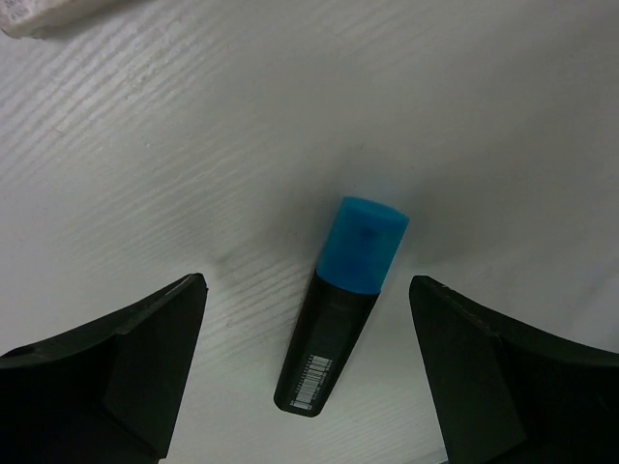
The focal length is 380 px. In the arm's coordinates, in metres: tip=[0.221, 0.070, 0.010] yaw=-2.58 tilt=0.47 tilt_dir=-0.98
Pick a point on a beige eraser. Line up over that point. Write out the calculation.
Beige eraser: at (22, 16)
Going straight down, the gripper lands at: (306, 279)
Error right in the image ≈ -0.083 m
Error up in the image ≈ 0.093 m
Image right, in the arm's axes = (cos(yaw), sin(yaw)) = (cos(-2.58), sin(-2.58)) = (-0.846, -0.533)
Image up, in the arm's axes = (-sin(yaw), cos(yaw)) = (0.533, -0.846)
Move = error right × image right + error up × image up = -0.083 × (-0.846, -0.533) + 0.093 × (0.533, -0.846) = (0.120, -0.034) m
New position = tip + move = (0.221, 0.070) + (0.120, -0.034) = (0.341, 0.036) m
Length of the move = √(0.120² + (-0.034)²) = 0.125 m
Lined up already (within 0.02 m)? 0.125 ≥ 0.02, so no
